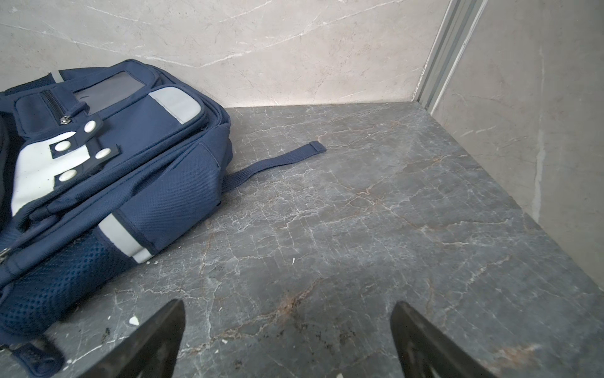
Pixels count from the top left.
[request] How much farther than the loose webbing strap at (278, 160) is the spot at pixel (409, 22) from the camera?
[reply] The depth of the spot at pixel (409, 22) exceeds that of the loose webbing strap at (278, 160) by 5.5 cm.
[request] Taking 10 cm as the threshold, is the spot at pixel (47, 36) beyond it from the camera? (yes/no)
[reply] yes
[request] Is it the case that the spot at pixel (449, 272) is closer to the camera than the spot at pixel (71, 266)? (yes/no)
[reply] no
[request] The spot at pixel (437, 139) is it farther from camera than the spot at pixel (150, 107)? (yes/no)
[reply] yes
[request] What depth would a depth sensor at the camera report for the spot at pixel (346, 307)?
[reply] The range from the camera to the spot at pixel (346, 307) is 17.1 cm.
